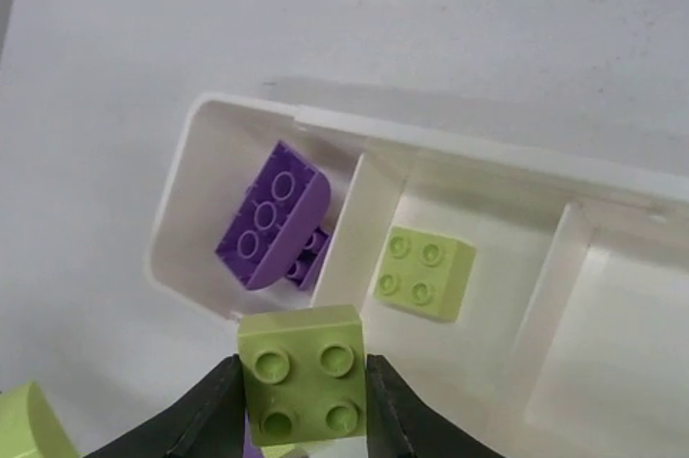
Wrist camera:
Question: Looking at a transparency of this image from the side where it reads correctly, is the white tray @ 615,335 to the right or left?
Answer: right

Question: Trimming the picture strip by strip from its bottom, does the yellow-green brick @ 302,357 survive longer than the purple brick @ 287,202?
Answer: no

Question: To centre the white tray @ 615,335, which direction would be counterproductive to pan, left or right?
Answer: left

